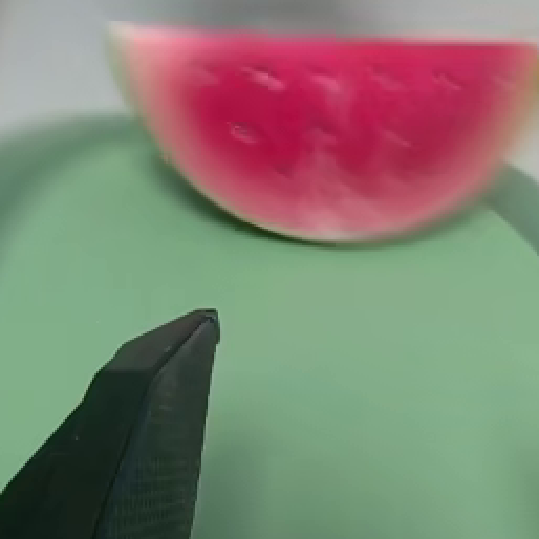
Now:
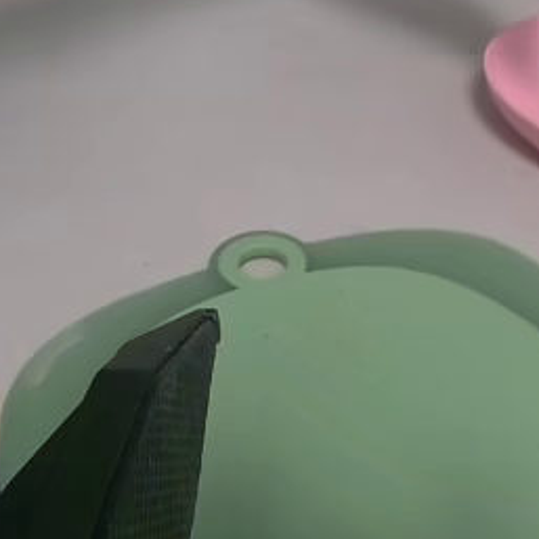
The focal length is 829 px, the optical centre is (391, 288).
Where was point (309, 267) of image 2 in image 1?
hidden
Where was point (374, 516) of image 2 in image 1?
[265, 335]
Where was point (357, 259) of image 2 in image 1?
hidden
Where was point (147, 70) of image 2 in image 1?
out of view
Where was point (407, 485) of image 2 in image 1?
[314, 320]
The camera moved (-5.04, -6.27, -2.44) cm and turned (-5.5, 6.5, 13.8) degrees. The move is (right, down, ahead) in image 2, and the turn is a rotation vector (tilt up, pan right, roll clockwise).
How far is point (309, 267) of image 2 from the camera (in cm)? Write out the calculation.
Match in image 1: hidden, so can't triangulate
Depth by eye ≈ 31.8 cm
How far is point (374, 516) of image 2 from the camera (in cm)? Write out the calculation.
Match in image 1: (265, 335)
Lens distortion: small
Without the rotation = (265, 335) rotated by (5.5, -6.5, -13.8) degrees = (174, 297)
Parallax in y = 297 - 516 = -219 px
Pixels from centre = 297 - 288 = 9 px
Depth = (focal length × move down - pixels from centre × move ahead) / parallax = (829 × (-6.27) - 9 × (-2.44)) / (-219) = (-5197.83 - (-21.96)) / (-219) = -5175.87 / (-219) = 23.6 cm
